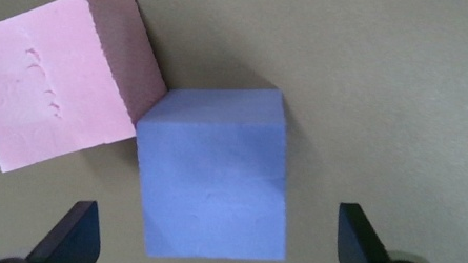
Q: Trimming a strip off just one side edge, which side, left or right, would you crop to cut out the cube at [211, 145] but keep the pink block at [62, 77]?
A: Right.
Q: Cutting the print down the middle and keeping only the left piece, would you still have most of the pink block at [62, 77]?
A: Yes.
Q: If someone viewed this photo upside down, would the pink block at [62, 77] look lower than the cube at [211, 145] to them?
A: Yes.
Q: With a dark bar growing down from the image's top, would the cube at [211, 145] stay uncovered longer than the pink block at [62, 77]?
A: Yes.
